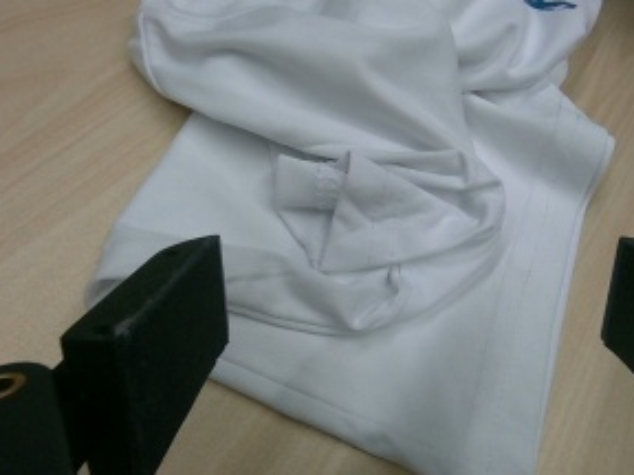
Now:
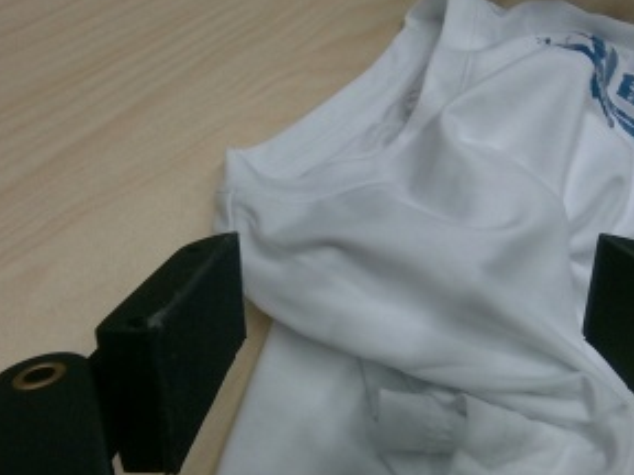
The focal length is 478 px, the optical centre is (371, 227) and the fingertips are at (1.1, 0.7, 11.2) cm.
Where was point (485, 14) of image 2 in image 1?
out of view
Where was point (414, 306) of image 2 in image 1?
[310, 100]
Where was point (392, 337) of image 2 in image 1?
[290, 115]
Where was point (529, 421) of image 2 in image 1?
[408, 183]
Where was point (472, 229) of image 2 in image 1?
[357, 27]
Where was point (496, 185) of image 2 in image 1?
out of view
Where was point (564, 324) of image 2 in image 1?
[447, 124]
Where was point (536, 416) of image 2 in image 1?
[415, 181]
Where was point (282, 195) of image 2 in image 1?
[192, 17]
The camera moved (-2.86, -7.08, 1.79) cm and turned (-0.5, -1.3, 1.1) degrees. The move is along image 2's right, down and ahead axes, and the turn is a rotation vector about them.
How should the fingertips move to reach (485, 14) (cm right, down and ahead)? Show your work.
Same point in image 1: out of view, so can't triangulate
Depth by eye ≈ 21.4 cm
Right of the camera = (x − centre x) × depth / focal length = (485 − 371) × 21.4 / 478 = 5.1 cm
Down from the camera = (y − centre y) × depth / focal length = (14 − 227) × 21.4 / 478 = -9.5 cm
From the fingertips = (right, down, depth) − fingertips = (5.1, -9.5, 21.4) − (1.1, 0.7, 11.2) = (4.0, -10.2, 10.2) cm
Between the fingers? no
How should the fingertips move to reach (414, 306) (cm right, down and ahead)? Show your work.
Same point in image 1: (310, 100)
Lens distortion: small
Without the rotation = (310, 100) rotated by (0.5, 1.3, -1.1) degrees = (318, 97)
Shift in y = 97 − 306 = -209 px
Pixels from centre = 97 − 227 = -130 px
Depth = (focal length × move down − pixels from centre × move ahead) / shift = (478 × (-7.08) − (-130) × 1.79) / (-209) = (-3384.24 − (-232.7)) / (-209) = -3151.54 / (-209) = 15.1 cm
Right of the camera = (x − centre x) × depth / focal length = (414 − 371) × 15.1 / 478 = 1.4 cm
Down from the camera = (y − centre y) × depth / focal length = (306 − 227) × 15.1 / 478 = 2.5 cm
From the fingertips = (right, down, depth) − fingertips = (1.4, 2.5, 15.1) − (1.1, 0.7, 11.2) = (0.3, 1.8, 3.9) cm
Between the fingers? no
